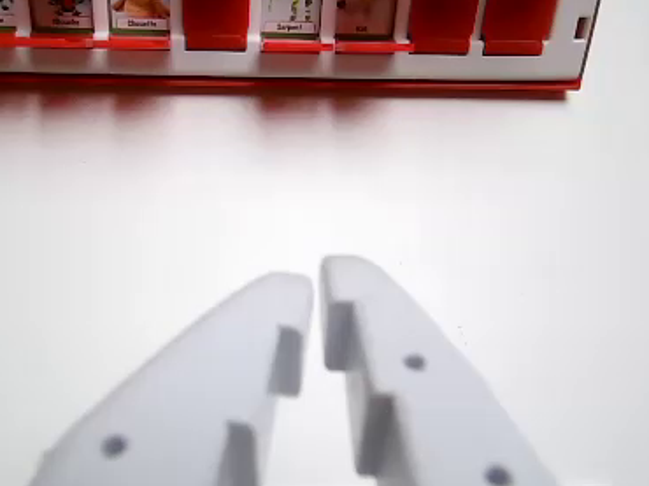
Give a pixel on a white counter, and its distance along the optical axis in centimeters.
(x=123, y=202), 23.7 cm
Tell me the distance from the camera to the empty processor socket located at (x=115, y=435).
not in view
